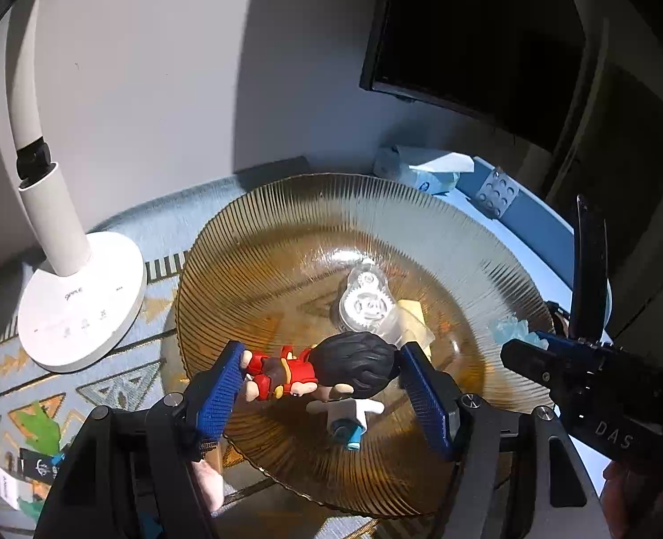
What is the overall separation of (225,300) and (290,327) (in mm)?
57

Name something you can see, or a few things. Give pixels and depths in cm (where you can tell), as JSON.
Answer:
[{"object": "amber glass plate", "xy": [280, 226]}, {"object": "red-shirted figurine", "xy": [320, 371], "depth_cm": 10.4}, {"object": "clear tape dispenser", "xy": [364, 302]}, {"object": "small white-bodied figurine", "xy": [346, 415], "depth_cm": 13.0}]

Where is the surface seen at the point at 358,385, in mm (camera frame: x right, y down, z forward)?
(11, 47, 105)

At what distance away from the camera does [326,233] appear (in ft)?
0.855

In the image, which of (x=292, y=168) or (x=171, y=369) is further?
(x=292, y=168)

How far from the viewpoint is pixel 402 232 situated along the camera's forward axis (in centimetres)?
28.1

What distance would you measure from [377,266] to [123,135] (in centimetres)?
28.9

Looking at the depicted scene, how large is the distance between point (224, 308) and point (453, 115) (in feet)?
1.791

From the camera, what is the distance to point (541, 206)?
35.4cm

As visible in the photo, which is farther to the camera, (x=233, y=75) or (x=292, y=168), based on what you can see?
(x=292, y=168)

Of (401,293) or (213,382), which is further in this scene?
(401,293)

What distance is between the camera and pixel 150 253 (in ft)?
0.751

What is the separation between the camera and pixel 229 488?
0.116m

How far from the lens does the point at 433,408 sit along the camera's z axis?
0.074 metres

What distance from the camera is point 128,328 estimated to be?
6.54 inches

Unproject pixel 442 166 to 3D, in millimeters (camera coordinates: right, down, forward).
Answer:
(178, -163, 388)

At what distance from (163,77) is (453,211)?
317mm

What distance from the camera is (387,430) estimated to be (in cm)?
16.0
